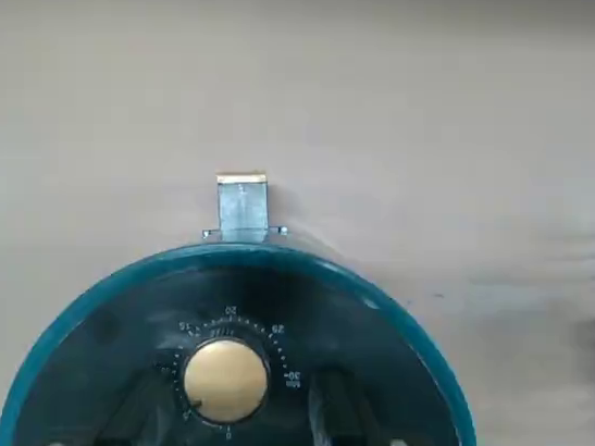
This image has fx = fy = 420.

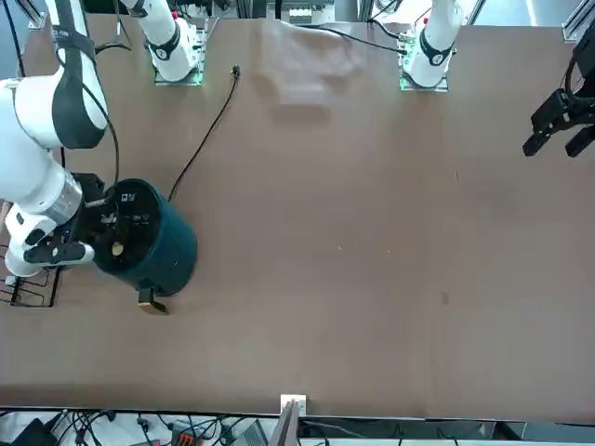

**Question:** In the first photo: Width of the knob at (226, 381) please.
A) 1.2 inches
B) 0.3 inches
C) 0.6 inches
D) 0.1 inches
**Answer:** A

